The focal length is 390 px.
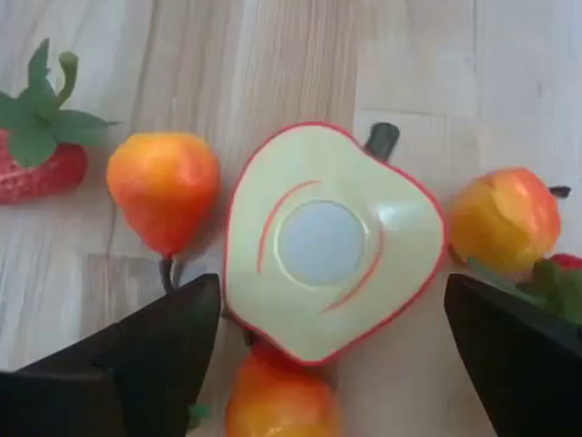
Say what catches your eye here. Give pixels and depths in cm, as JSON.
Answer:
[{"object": "half apple", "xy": [329, 238], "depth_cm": 9.8}, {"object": "strawberry", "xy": [21, 140], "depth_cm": 11.7}]

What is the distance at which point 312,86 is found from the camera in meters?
0.143

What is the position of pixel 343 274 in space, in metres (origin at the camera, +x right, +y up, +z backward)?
(0.013, -0.014, -0.097)

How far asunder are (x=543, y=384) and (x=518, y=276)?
0.153 ft

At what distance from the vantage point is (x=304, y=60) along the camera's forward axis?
0.145 m

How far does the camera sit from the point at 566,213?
132 millimetres

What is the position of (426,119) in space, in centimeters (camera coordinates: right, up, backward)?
(4.9, 3.6, -14.0)

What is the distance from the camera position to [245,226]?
4.04 inches

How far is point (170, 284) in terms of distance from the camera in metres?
0.127

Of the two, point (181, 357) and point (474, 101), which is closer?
point (181, 357)

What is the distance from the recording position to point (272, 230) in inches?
3.90

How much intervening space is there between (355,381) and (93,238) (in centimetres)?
9.6

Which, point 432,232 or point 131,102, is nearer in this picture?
point 432,232

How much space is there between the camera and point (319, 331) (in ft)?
0.307

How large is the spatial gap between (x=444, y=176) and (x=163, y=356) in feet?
0.351

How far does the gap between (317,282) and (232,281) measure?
23 millimetres

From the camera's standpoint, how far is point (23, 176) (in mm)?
119

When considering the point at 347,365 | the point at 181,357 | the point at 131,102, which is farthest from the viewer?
the point at 131,102
